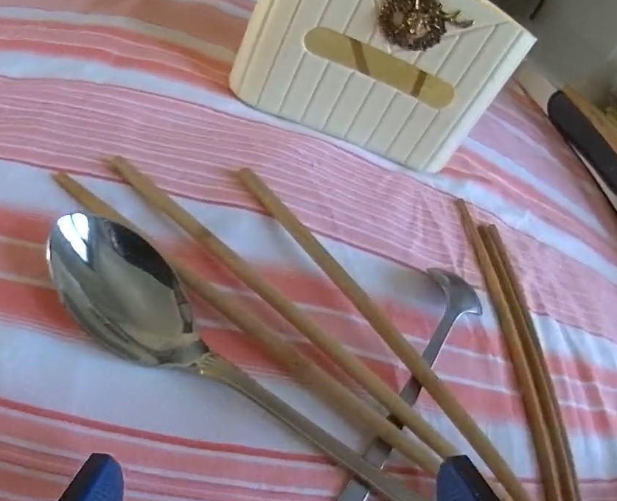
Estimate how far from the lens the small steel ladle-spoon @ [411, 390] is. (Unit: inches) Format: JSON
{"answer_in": 6.7}
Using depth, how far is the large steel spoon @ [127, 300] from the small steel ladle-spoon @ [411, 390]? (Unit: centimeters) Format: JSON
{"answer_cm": 11.2}
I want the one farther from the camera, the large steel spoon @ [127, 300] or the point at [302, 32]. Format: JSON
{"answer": "point at [302, 32]"}
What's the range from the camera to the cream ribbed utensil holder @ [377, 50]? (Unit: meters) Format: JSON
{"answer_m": 0.248}
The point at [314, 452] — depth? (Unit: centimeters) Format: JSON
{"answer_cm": 14.1}
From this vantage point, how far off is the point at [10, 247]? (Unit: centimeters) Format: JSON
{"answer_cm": 14.5}
